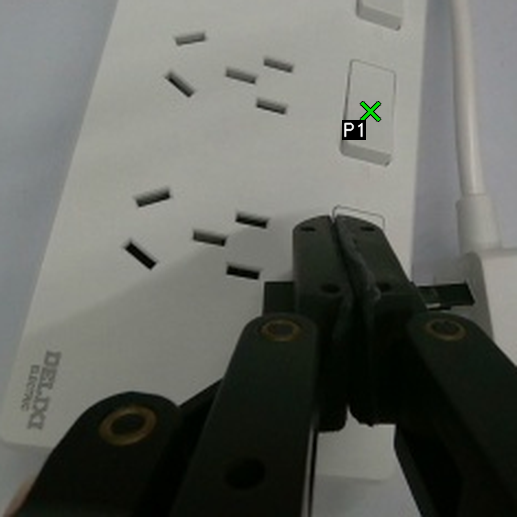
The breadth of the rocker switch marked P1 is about 0.013 metres.
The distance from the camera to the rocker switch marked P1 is 0.128 metres.
